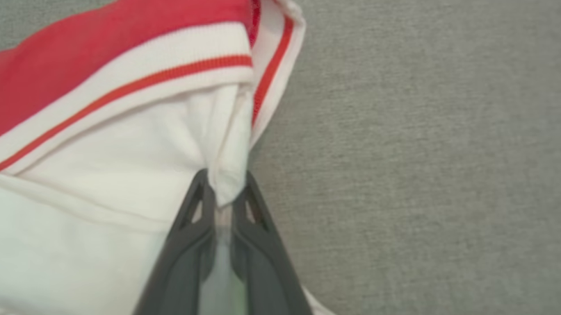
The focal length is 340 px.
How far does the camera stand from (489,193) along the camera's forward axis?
15.5cm

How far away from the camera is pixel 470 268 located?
14.6 cm

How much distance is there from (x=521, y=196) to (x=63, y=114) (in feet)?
0.631

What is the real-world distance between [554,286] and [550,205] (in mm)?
33

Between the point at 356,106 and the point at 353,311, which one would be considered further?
the point at 356,106

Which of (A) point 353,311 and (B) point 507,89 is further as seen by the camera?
(B) point 507,89

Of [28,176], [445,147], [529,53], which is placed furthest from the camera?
[529,53]

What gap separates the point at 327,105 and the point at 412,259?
7.3 cm

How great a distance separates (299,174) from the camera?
5.80 inches

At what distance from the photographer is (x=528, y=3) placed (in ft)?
0.621

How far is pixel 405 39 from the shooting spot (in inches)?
6.81

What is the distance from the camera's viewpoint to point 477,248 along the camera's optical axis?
5.84 inches

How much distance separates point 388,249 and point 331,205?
2.8 cm

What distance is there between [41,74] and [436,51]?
0.183m

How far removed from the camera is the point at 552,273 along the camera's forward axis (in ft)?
0.490

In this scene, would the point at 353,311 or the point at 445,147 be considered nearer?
the point at 353,311

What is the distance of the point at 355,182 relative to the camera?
15.0 cm

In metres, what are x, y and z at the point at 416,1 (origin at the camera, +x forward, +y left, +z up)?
(0.181, -0.067, 0.078)

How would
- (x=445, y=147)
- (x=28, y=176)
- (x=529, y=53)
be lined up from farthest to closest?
(x=529, y=53), (x=445, y=147), (x=28, y=176)

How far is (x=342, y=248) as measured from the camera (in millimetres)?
141

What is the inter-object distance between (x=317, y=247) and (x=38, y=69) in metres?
0.145

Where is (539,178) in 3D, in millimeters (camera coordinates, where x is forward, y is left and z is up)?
(160, -109, -9)

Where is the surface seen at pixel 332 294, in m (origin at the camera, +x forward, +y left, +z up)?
(0.136, -0.020, -0.053)
